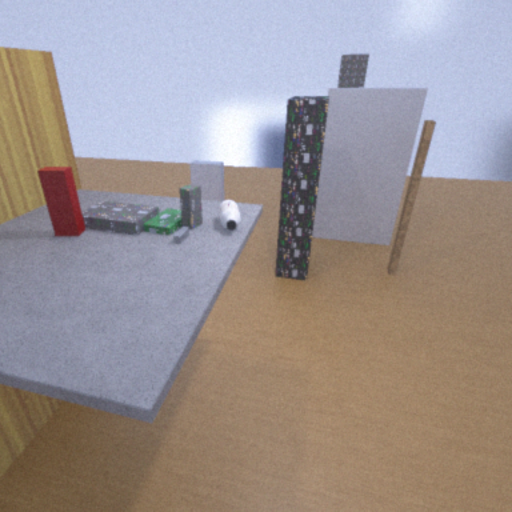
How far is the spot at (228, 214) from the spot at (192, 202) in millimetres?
115 mm
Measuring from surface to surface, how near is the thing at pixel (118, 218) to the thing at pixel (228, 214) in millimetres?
201 mm
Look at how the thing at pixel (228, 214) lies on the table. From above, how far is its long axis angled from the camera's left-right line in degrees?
82°
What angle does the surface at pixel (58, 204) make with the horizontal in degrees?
90°
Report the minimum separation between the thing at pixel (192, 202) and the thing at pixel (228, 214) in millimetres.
56 mm
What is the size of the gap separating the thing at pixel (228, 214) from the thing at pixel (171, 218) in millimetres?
93 mm
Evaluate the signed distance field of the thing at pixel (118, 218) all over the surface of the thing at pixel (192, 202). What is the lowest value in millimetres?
105 mm
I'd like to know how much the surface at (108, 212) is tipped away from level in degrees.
1°
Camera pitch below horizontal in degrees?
28°
